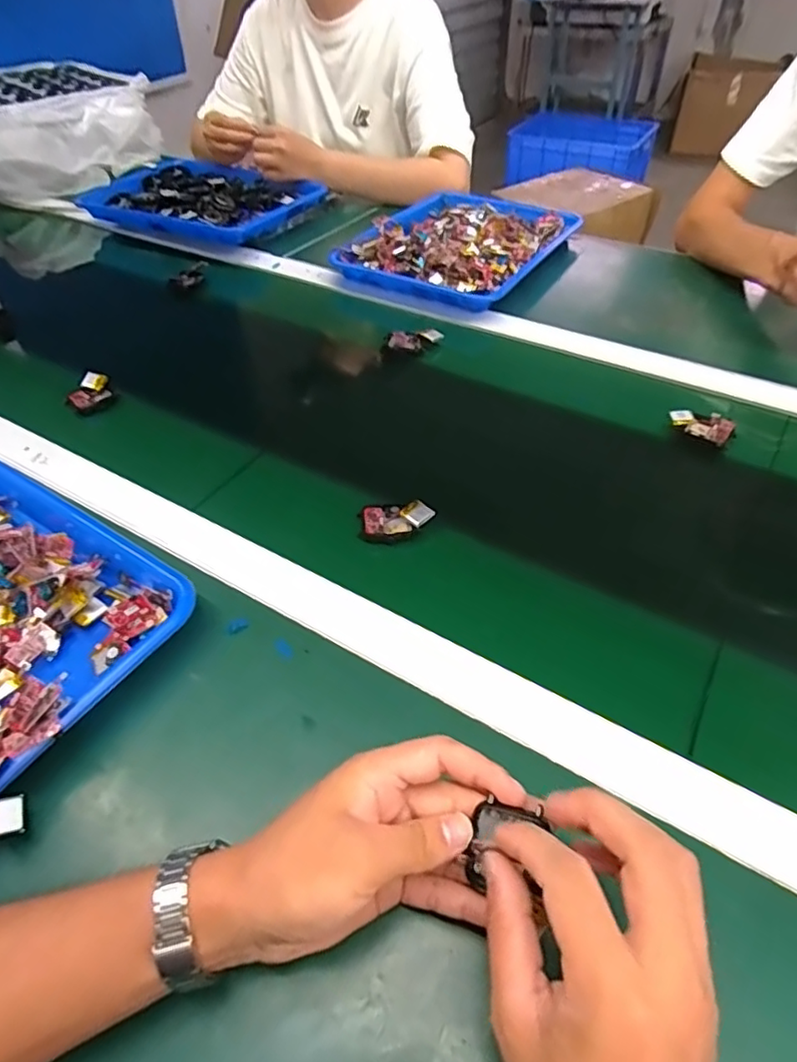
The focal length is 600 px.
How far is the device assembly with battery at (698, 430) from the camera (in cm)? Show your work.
Edge pixels: (669, 412), (732, 437)
Real size ≈ 6.3 cm
Apparent size = √((732 - 669)² + (437 - 412)²) = 68 px
Distance from the camera = focal length · real size / apparent size = 600 · 6.3 / 68 = 55.6 cm
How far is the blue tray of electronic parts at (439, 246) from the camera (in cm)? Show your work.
Edge pixels: (329, 260), (580, 220)
Real size ≈ 35.9 cm
Apparent size = √((580 - 329)² + (260 - 220)²) = 254 px
Distance from the camera = focal length · real size / apparent size = 600 · 35.9 / 254 = 84.8 cm
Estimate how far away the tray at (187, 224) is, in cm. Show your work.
Edge pixels: (76, 203), (327, 192)
Real size ≈ 40.9 cm
Apparent size = √((327 - 76)² + (203 - 192)²) = 251 px
Distance from the camera = focal length · real size / apparent size = 600 · 40.9 / 251 = 97.8 cm
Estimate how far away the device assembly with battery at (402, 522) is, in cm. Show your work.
Edge pixels: (360, 524), (435, 516)
Real size ≈ 6.1 cm
Apparent size = √((435 - 360)² + (524 - 516)²) = 75 px
Distance from the camera = focal length · real size / apparent size = 600 · 6.1 / 75 = 48.8 cm
